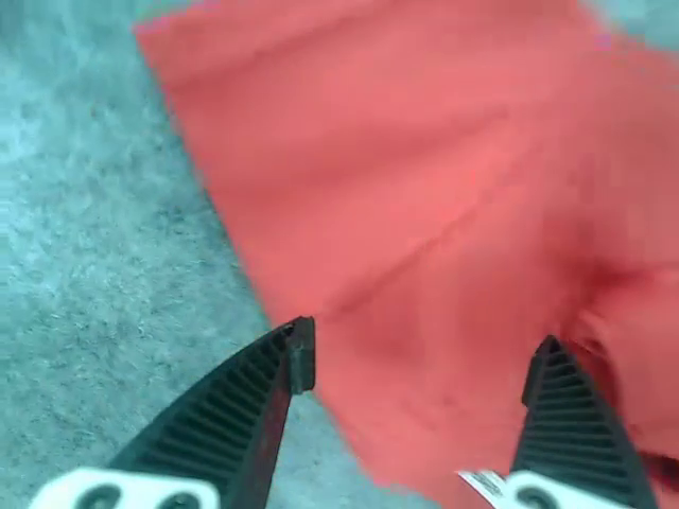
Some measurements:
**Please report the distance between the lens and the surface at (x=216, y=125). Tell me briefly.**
The range from the camera to the surface at (x=216, y=125) is 0.143 meters.

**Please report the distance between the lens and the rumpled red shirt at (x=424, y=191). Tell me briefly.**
The range from the camera to the rumpled red shirt at (x=424, y=191) is 0.151 meters.

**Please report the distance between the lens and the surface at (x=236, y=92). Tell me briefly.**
The range from the camera to the surface at (x=236, y=92) is 0.139 meters.

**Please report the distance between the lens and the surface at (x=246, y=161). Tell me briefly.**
The range from the camera to the surface at (x=246, y=161) is 0.147 meters.

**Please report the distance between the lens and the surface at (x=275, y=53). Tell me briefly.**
The range from the camera to the surface at (x=275, y=53) is 0.136 meters.

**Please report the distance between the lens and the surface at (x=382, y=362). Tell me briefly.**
The range from the camera to the surface at (x=382, y=362) is 0.166 meters.

